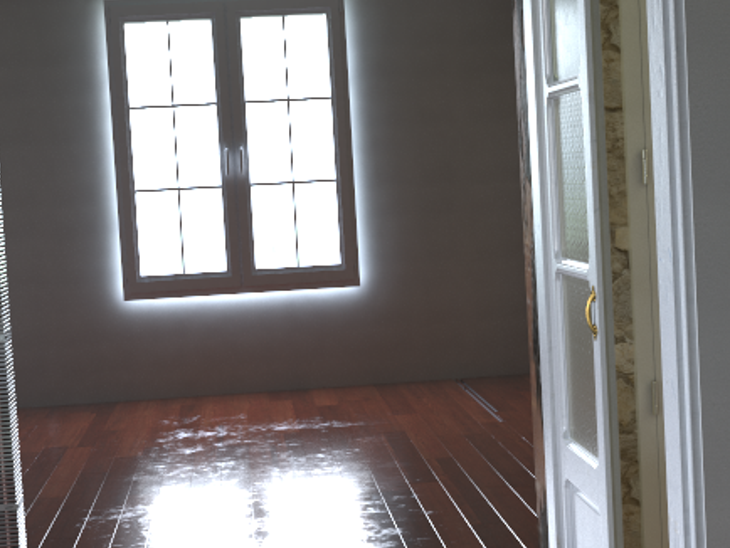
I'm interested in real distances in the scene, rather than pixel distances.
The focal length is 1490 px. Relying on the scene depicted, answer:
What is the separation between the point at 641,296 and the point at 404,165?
6274 millimetres

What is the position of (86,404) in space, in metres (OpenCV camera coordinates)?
(-1.87, 0.87, 9.98)

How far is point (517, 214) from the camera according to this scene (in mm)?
10197

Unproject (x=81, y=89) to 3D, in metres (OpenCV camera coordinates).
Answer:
(-1.88, -1.22, 9.90)

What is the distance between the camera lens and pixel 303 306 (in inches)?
398

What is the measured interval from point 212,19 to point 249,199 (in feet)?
3.96

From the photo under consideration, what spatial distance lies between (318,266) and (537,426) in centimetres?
593

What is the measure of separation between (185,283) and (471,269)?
1946 millimetres

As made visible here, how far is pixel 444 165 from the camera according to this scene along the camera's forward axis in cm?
1013

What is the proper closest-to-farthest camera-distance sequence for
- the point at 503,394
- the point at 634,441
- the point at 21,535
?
1. the point at 21,535
2. the point at 634,441
3. the point at 503,394

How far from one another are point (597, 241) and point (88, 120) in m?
7.11

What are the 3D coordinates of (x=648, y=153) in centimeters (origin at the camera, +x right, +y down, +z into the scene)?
(74, -31, 388)

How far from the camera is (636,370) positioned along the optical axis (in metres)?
3.92

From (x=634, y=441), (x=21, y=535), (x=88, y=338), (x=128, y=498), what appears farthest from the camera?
(x=88, y=338)

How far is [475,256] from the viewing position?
10190mm

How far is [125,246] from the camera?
9.87 meters

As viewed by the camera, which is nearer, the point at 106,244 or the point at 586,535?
the point at 586,535

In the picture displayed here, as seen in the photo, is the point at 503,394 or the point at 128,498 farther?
the point at 503,394

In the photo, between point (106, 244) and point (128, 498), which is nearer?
point (128, 498)

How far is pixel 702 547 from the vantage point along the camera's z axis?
8.75 ft

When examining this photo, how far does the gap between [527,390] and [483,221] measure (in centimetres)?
133

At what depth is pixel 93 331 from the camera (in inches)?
394

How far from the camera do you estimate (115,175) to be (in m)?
9.95
